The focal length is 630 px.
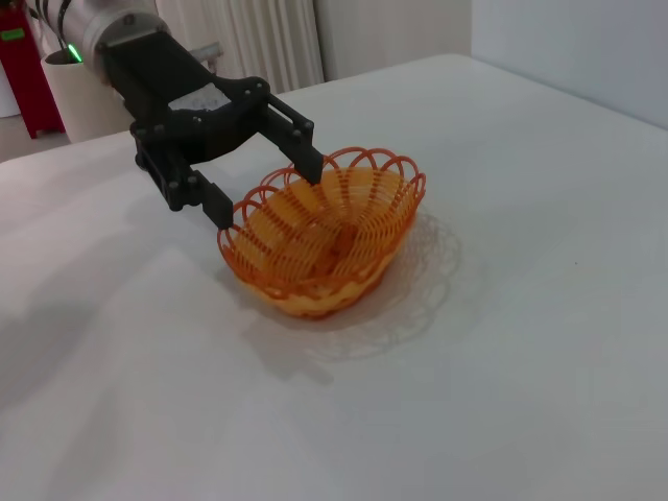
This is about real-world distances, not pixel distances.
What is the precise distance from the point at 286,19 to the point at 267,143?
137.7 centimetres

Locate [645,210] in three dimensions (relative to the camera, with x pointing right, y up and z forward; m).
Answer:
(0.222, 0.030, 0.463)

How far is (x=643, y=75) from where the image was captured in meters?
0.59

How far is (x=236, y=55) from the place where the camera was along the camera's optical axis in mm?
1901

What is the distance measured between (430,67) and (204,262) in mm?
479

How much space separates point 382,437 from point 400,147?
36.1cm

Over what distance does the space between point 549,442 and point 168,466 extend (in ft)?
0.60

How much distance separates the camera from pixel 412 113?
27.12 inches

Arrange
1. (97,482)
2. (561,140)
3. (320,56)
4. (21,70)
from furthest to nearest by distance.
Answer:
(21,70) > (320,56) > (561,140) > (97,482)

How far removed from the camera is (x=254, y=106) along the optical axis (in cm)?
38.6

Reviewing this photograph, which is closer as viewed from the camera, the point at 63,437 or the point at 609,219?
the point at 63,437

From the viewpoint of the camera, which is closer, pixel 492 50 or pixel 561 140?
pixel 561 140

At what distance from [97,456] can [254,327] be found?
0.384 ft

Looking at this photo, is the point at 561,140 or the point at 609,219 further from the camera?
the point at 561,140

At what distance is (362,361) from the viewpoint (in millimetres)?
361

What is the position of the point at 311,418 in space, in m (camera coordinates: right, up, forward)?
(-0.015, -0.087, 0.330)

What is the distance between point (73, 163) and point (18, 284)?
0.784 feet

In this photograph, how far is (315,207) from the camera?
1.570 feet

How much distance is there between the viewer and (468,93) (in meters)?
0.72

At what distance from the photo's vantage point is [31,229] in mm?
562

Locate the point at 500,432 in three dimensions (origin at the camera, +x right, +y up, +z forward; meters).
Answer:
(0.077, -0.087, 0.307)

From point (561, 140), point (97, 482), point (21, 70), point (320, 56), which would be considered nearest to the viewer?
point (97, 482)

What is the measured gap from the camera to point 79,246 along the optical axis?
52.2 centimetres
